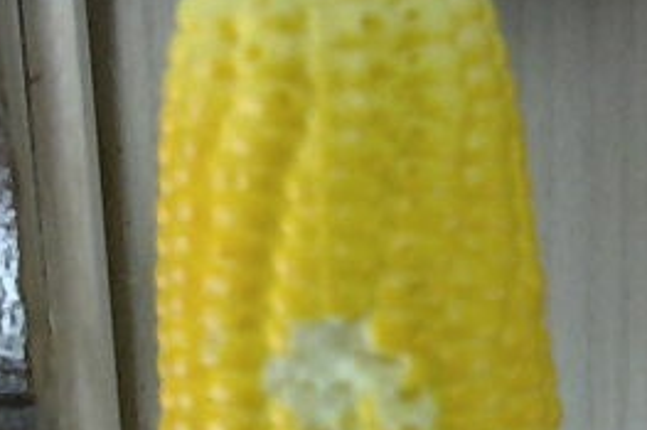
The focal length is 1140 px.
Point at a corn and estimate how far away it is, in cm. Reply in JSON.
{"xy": [360, 399], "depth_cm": 11.7}
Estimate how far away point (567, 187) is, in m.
0.244
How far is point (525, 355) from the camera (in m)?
0.123
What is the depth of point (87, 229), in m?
0.198
